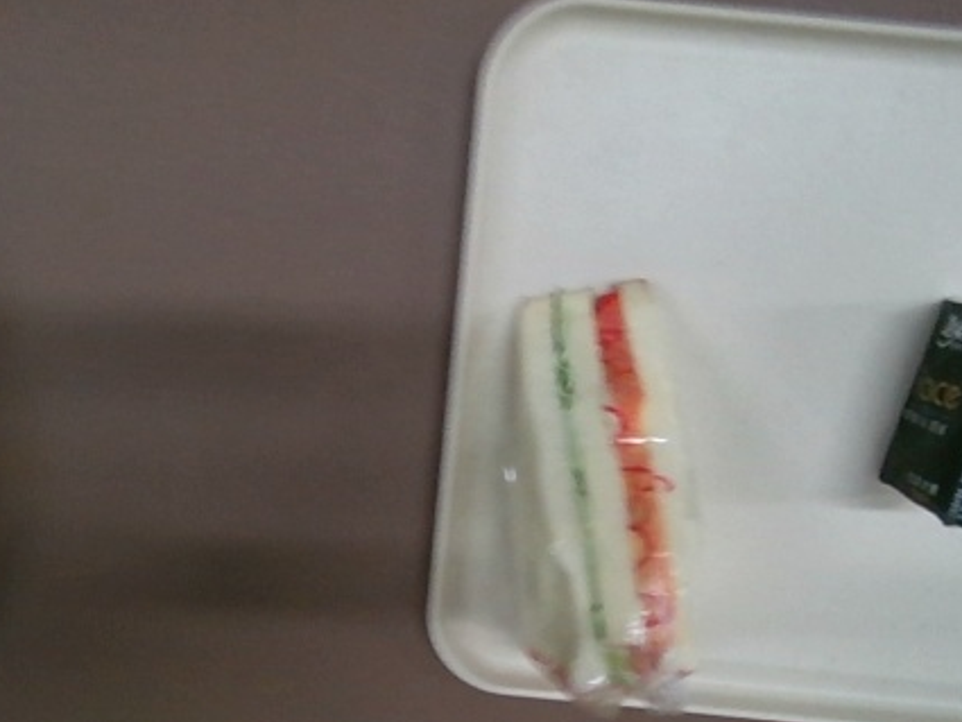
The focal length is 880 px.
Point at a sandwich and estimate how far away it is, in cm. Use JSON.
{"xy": [605, 492], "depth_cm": 28.6}
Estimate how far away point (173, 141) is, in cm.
32.8
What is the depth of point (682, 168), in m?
0.321
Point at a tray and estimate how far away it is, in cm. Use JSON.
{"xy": [806, 134], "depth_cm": 31.6}
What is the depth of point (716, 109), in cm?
31.6
